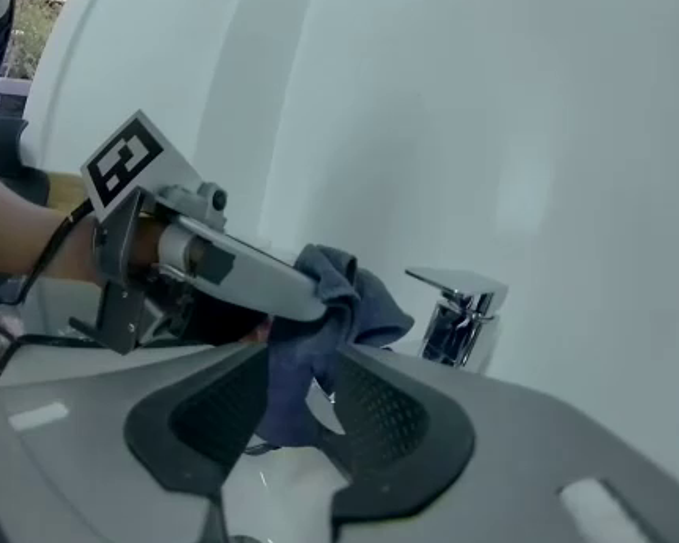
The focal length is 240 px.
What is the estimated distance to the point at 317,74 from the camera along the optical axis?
0.41m

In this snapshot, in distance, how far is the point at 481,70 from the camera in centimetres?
19.8

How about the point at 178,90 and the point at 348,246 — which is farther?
the point at 178,90

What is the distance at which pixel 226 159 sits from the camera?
0.47 m

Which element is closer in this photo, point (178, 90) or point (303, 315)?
point (303, 315)

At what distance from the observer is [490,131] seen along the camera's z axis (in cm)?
20.6

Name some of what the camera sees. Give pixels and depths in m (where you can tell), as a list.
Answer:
- cloth (359,293)
- faucet (463,315): 0.162 m

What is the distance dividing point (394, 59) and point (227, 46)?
16.42 inches

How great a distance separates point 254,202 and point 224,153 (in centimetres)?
14.4

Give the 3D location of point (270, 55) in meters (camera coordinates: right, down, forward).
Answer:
(-0.160, -0.547, 0.437)

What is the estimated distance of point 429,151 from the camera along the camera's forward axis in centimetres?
26.1

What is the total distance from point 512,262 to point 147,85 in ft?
2.85

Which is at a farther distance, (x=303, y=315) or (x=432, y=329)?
(x=432, y=329)

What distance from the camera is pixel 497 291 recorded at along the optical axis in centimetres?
15.3

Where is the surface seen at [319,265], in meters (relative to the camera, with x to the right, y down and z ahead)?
(-0.011, -0.003, 0.130)

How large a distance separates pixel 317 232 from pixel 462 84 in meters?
0.31

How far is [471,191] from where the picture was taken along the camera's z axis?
22.9cm

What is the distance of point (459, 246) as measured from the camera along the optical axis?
0.798ft
